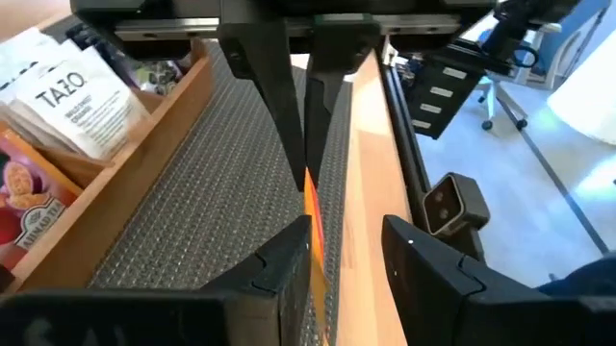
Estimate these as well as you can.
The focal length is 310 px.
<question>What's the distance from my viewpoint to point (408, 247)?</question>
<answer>Approximately 0.081 meters.</answer>
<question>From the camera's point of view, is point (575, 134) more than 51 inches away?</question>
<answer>Yep.</answer>
